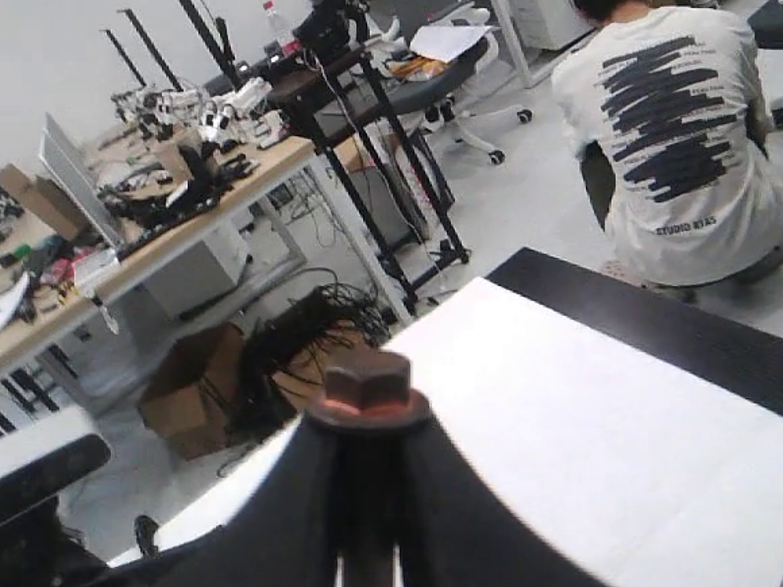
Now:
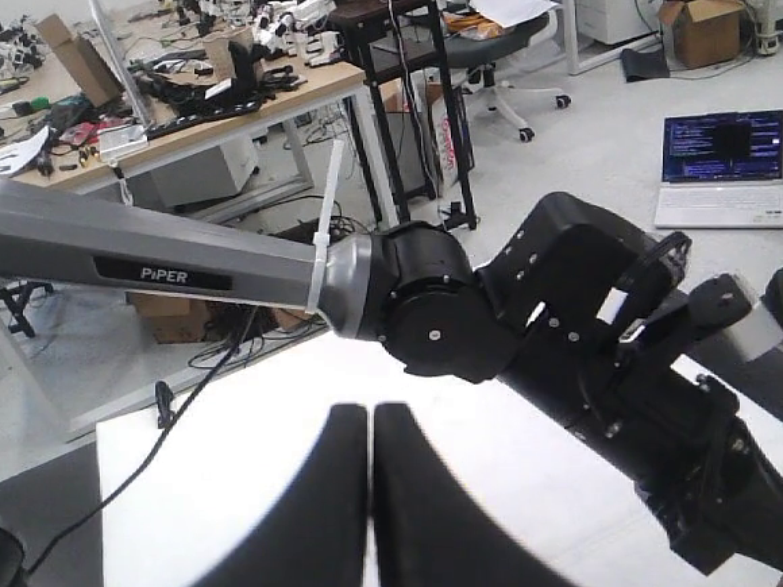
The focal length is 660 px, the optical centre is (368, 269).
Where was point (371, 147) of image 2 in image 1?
[341, 211]
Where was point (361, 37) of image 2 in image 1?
[304, 108]
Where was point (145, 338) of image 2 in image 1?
[173, 457]
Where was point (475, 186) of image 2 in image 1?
[460, 220]
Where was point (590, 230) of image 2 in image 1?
moved
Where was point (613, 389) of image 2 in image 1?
moved
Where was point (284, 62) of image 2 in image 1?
[237, 152]
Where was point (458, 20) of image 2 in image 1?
[403, 67]
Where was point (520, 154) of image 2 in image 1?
[497, 177]
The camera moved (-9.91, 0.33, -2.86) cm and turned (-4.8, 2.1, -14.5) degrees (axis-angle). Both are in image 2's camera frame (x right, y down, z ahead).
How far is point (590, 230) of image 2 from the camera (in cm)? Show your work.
Same point in image 1: it moved, so can't triangulate
Estimated depth ~ 31.4 cm
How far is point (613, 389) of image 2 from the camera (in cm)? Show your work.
Same point in image 1: it moved, so can't triangulate
Estimated depth ~ 33.6 cm
